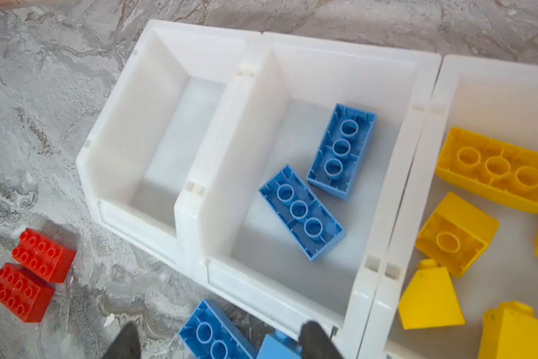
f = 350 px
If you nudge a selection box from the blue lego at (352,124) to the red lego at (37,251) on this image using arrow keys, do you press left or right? left
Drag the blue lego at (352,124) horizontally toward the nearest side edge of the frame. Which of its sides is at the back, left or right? left
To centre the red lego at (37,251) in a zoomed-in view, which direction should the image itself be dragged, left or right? right
